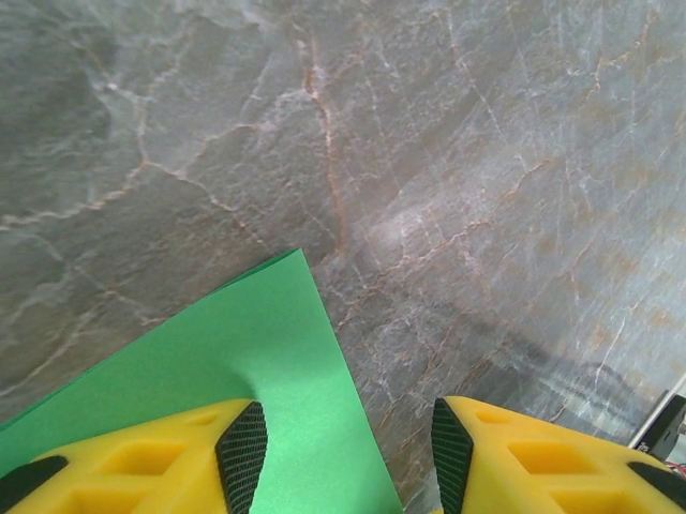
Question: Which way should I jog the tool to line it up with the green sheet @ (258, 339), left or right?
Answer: left

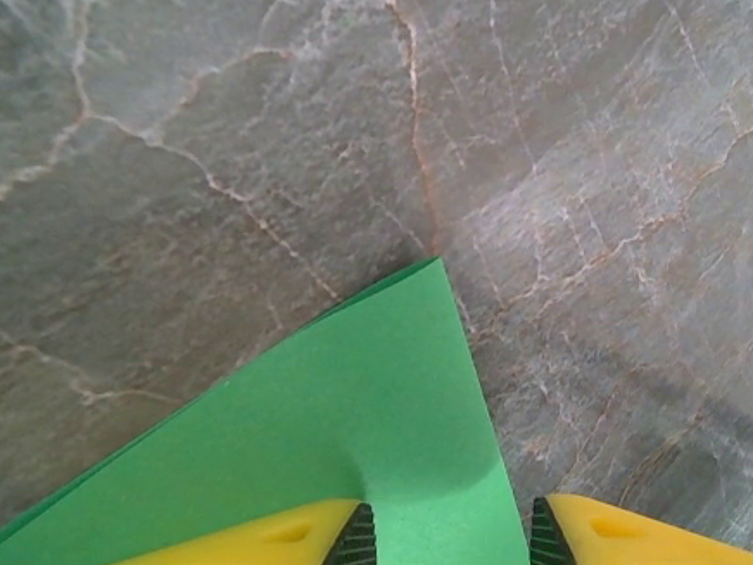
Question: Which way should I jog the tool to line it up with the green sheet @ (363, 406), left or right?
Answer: left

